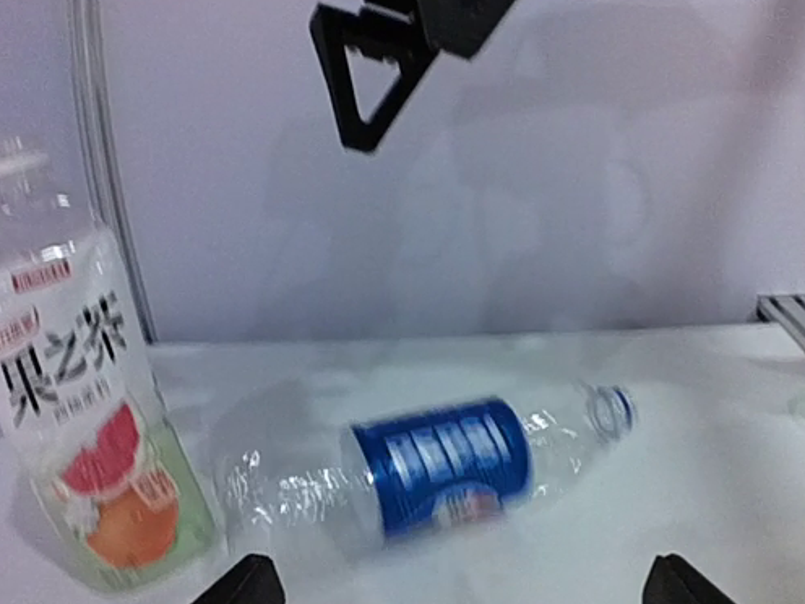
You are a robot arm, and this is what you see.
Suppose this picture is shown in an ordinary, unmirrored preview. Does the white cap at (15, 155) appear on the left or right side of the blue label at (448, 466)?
left
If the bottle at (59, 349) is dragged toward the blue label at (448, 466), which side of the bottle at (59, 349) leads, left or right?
right
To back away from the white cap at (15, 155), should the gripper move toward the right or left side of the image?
right
